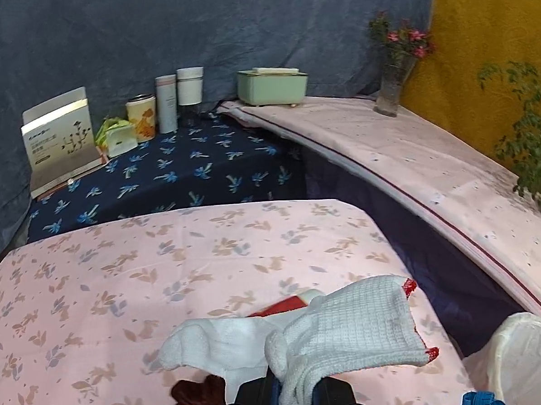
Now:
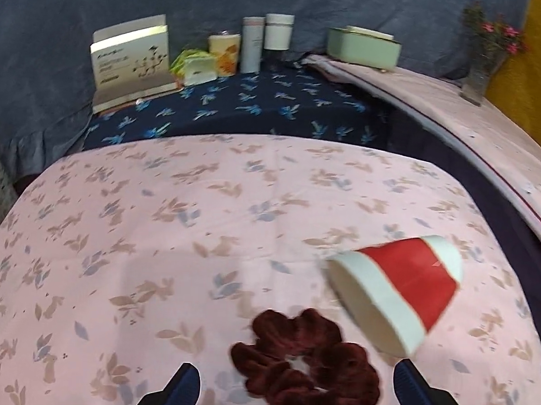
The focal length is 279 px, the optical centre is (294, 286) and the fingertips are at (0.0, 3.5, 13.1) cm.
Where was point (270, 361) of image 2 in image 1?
out of view
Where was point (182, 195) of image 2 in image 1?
[111, 288]
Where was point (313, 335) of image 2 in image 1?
[214, 395]
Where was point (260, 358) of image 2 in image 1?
out of view
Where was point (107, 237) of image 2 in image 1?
[60, 332]
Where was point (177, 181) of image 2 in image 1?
[106, 273]
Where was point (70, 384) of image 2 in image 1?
out of view
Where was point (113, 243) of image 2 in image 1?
[65, 337]
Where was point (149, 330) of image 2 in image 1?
out of view
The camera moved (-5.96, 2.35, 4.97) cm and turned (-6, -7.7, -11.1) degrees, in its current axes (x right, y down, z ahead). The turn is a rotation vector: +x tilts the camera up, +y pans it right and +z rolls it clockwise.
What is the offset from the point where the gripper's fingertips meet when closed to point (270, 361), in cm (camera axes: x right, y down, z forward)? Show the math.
In image 1: out of view, so can't triangulate
Estimated depth ≈ 15.2 cm
Right of the camera = (x - centre x) × depth / focal length = (270 - 294) × 15.2 / 279 = -1.3 cm
Down from the camera = (y - centre y) × depth / focal length = (361 - 286) × 15.2 / 279 = 4.1 cm
From the fingertips = (right, down, depth) - fingertips = (-1.3, 4.1, 15.2) - (0.0, 3.5, 13.1) = (-1.3, 0.6, 2.1) cm
Is that point where the fingertips would close? no
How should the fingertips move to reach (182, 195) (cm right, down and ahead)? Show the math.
In image 1: (111, 288)
Lens distortion: too large to triangulate
Estimated depth ≈ 25.1 cm
Right of the camera ≈ -11.1 cm
Down from the camera ≈ -9.0 cm
From the fingertips = (right, down, depth) - fingertips = (-11.1, -9.0, 25.1) - (0.0, 3.5, 13.1) = (-11.1, -12.5, 12.0) cm
Is that point where the fingertips would close? no
